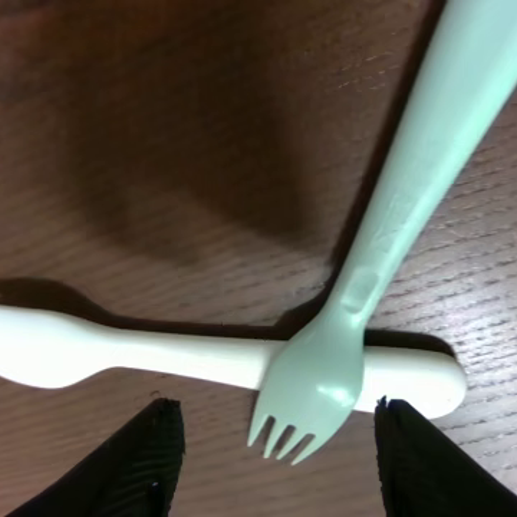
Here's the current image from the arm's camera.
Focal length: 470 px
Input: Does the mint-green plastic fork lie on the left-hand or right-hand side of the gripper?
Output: Should be right.
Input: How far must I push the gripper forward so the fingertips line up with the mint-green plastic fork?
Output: Something like 4.0 centimeters.
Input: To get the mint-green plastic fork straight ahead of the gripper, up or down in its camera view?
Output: Looks like up.
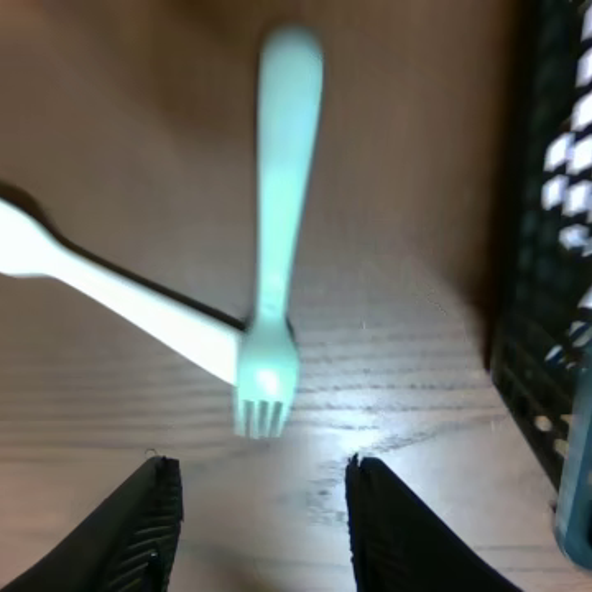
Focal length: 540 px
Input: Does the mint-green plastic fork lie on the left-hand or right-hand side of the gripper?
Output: Should be right.
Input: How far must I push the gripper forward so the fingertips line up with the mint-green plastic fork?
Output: Something like 13.6 centimeters.
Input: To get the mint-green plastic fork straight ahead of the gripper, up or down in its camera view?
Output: Looks like up.
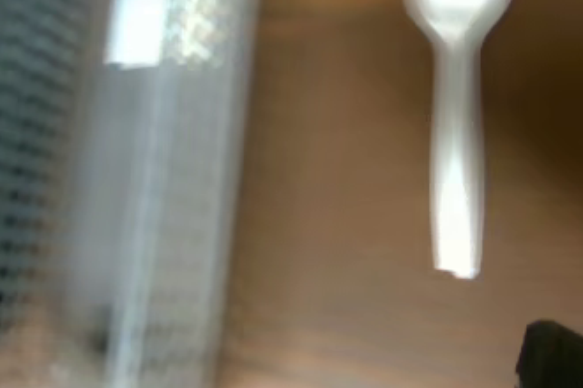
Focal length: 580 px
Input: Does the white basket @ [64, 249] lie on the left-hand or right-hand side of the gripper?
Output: Should be left.
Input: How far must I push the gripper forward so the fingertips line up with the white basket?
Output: Something like 20.4 centimeters.
